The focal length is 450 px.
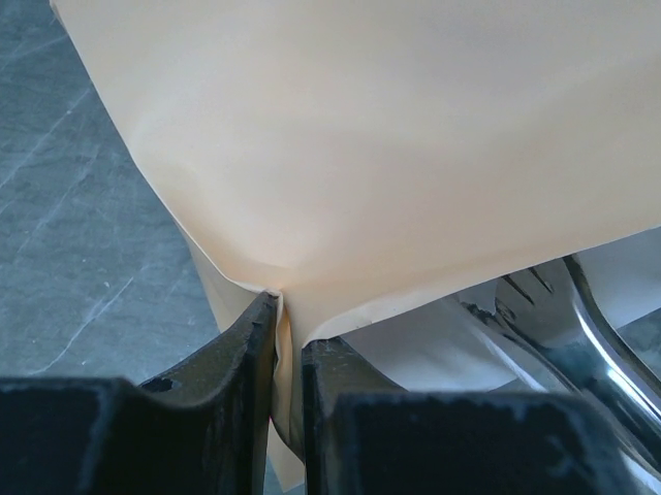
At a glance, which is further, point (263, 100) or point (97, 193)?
point (97, 193)

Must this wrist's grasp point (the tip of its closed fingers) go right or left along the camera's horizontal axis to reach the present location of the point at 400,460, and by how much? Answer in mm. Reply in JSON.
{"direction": "right", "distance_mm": 19}

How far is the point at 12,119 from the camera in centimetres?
28.6

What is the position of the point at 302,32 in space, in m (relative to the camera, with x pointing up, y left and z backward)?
(0.115, 0.015, -0.237)

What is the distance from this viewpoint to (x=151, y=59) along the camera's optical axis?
238mm

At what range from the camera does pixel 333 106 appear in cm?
23.3

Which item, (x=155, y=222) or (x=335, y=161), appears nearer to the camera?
(x=335, y=161)

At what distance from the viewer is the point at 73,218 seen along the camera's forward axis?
28.8cm

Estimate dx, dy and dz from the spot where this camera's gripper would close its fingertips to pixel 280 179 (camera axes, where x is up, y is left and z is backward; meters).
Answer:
(0.052, 0.011, -0.076)

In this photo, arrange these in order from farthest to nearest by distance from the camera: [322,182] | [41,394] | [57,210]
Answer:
1. [57,210]
2. [322,182]
3. [41,394]

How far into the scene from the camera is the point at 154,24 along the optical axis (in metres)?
0.238

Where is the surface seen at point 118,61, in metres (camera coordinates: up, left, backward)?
(0.103, 0.117, -0.239)

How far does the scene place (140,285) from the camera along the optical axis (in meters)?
0.291

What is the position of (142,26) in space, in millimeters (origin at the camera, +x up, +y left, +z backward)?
(121, 103, -238)

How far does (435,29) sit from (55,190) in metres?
0.256

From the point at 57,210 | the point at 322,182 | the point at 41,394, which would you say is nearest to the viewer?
the point at 41,394

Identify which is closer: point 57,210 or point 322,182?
point 322,182

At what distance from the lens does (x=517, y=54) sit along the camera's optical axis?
234 millimetres

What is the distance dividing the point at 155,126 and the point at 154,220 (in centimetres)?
7.9

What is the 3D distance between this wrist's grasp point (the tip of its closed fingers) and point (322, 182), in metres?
0.092

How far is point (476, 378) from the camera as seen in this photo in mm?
299

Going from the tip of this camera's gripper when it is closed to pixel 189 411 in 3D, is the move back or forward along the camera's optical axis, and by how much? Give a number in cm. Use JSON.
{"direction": "back", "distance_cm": 11.0}

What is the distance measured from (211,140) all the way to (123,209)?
4.02 inches

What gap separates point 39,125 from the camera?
0.288 meters

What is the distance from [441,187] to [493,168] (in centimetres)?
2.8

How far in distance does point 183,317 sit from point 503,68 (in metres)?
0.241

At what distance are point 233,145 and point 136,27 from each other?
0.088 meters
